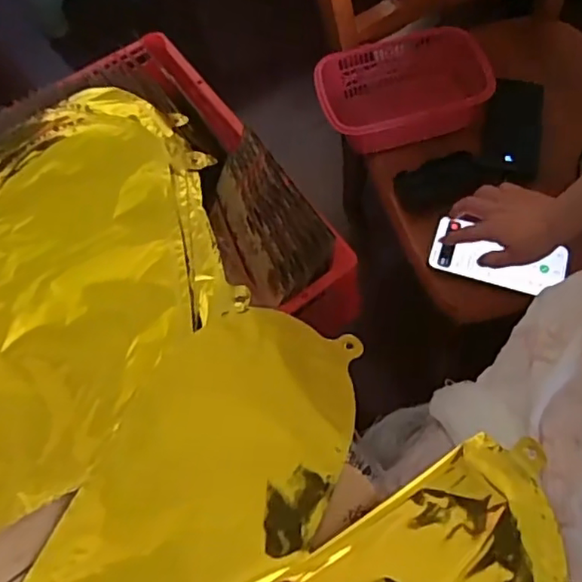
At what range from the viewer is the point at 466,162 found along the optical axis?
0.719 m

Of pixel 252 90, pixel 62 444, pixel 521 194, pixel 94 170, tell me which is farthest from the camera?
pixel 252 90

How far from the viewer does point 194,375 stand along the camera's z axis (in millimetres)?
338

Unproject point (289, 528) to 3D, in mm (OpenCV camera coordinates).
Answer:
(2, 105, 301)

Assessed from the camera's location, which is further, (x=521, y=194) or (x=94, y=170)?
(x=521, y=194)

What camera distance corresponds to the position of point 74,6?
157.1 cm

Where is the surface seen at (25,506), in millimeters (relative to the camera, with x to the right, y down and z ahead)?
(-120, 95, 320)

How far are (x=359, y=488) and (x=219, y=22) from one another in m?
1.573

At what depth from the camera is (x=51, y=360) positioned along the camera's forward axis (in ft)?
1.143

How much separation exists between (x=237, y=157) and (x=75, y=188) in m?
0.321

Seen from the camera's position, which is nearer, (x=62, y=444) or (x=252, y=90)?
(x=62, y=444)

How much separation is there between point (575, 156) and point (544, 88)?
0.133 metres

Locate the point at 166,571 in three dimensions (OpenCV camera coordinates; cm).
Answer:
(-5.3, 12.2, 30.6)

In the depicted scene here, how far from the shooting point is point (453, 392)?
0.542 m

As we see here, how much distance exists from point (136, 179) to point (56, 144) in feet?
0.214

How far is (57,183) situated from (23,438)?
0.154m

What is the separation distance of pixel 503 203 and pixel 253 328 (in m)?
0.378

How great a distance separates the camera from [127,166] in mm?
393

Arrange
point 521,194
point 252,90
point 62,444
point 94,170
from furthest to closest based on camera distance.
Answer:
1. point 252,90
2. point 521,194
3. point 94,170
4. point 62,444

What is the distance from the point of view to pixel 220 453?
321 millimetres

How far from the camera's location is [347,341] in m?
0.348

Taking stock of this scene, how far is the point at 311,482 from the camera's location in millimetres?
310
